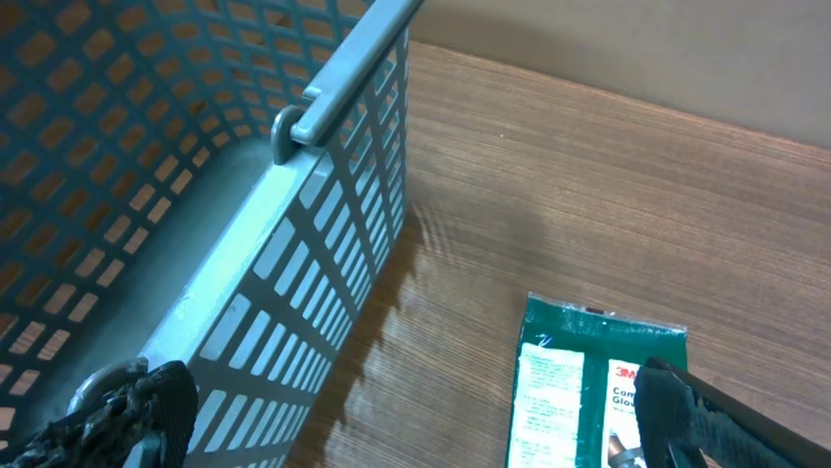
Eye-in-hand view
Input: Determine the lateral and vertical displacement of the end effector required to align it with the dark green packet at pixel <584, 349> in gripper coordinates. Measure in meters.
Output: right by 0.146 meters / down by 0.177 meters
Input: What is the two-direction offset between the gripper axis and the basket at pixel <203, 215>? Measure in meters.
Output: left by 0.225 meters / down by 0.103 meters
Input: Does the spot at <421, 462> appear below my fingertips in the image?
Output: yes
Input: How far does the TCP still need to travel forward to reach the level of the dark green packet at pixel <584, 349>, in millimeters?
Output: 214 millimeters
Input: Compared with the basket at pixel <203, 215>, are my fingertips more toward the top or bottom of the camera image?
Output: bottom
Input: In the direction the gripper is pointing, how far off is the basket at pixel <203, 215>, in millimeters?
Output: 335 millimeters
